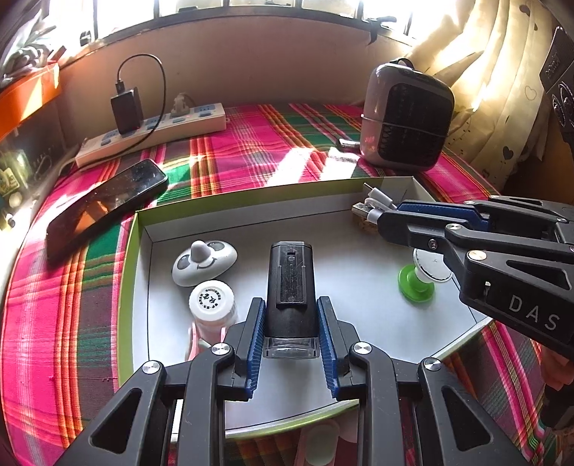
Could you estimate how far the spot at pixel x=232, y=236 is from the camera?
174 millimetres
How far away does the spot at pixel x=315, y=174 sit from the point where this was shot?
244 millimetres
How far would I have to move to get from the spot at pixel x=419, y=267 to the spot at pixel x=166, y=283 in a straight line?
169 millimetres
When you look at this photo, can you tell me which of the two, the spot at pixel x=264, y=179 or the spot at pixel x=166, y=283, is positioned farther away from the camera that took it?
the spot at pixel x=264, y=179
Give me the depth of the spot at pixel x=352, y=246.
176 millimetres
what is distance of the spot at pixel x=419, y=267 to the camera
130 millimetres
